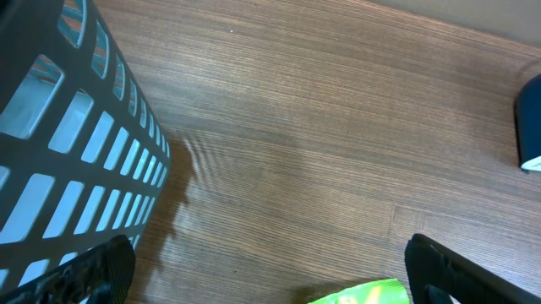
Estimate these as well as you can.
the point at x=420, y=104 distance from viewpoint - 0.361 m
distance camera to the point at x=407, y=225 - 0.320 m
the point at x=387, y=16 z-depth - 0.394 m
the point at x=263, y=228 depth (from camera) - 0.311 m
